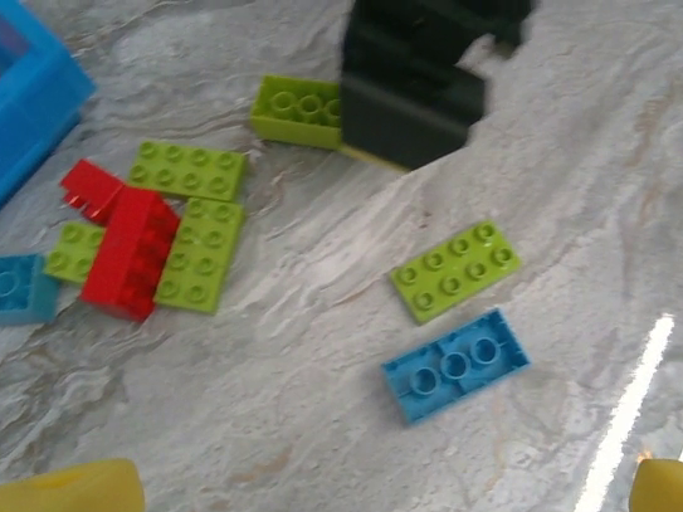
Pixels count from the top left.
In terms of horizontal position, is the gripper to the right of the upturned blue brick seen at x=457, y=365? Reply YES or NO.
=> NO.
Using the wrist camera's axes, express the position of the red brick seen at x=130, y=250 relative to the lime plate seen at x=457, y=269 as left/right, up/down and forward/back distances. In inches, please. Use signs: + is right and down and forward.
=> [-6.5, -0.3, -0.6]
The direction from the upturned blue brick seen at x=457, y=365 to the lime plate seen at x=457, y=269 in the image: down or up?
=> up
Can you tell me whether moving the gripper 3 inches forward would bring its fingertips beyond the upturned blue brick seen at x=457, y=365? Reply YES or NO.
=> NO.
